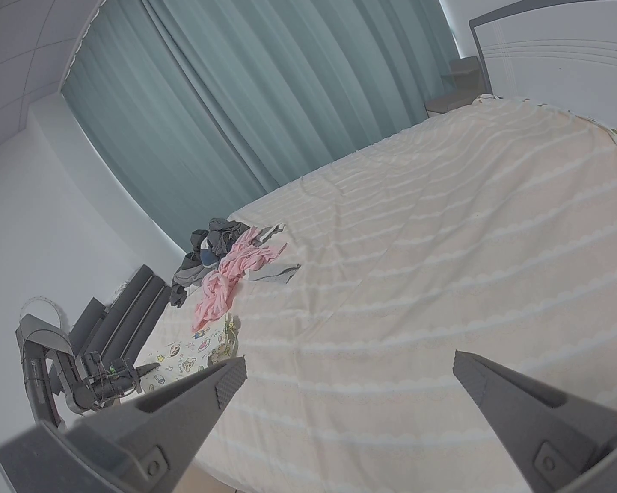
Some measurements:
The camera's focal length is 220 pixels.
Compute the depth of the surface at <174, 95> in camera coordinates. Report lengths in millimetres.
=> 1450 mm
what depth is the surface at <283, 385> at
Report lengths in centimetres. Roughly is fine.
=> 39 cm
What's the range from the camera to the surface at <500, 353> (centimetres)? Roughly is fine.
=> 21 cm
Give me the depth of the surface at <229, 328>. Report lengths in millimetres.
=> 599 mm
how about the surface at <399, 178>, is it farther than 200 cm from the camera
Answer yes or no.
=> No
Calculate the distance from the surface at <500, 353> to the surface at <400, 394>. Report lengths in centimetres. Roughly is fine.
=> 15 cm
